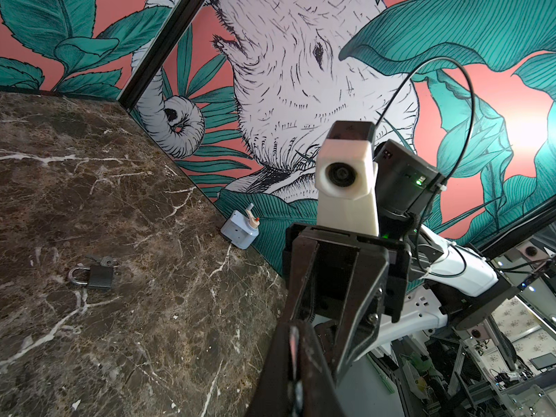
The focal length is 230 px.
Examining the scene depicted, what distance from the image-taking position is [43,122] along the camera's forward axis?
458 millimetres

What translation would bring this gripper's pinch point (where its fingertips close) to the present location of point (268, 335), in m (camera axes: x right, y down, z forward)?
(-0.026, 0.221, 0.450)

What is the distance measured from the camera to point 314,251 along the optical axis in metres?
0.173

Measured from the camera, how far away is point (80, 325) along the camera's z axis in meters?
0.320

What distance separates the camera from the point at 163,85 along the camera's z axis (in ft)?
2.297

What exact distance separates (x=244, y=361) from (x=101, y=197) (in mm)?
393

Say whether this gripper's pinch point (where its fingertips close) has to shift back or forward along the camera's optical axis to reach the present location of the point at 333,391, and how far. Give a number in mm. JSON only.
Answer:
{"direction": "back", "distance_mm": 34}

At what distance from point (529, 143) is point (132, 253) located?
92.4cm

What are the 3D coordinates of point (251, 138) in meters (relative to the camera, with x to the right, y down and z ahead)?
(-0.078, -0.194, 0.695)

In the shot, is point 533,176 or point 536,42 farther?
point 533,176

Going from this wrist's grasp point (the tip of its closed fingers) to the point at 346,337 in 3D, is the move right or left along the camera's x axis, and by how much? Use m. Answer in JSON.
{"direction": "right", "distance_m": 0.032}

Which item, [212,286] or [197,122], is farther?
[197,122]

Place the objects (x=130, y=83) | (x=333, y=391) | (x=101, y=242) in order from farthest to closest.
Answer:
(x=130, y=83), (x=101, y=242), (x=333, y=391)

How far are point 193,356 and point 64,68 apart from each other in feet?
2.040

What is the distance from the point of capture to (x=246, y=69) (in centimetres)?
64.0

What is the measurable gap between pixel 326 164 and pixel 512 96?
69.4 cm

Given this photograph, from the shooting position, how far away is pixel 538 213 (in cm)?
58.9

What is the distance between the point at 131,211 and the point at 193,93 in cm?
38.4

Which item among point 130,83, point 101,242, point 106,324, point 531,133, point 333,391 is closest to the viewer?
point 333,391

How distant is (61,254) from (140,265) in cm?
10.5

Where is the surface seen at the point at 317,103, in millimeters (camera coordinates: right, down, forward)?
(108, -270, 627)

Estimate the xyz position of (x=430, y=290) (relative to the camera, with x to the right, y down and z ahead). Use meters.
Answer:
(0.277, 0.138, 0.411)

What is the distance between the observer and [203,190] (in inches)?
30.57

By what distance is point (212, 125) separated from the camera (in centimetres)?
70.7

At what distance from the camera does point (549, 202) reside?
578 millimetres

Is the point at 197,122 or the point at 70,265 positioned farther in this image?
the point at 197,122

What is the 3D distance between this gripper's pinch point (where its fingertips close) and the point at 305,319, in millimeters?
71
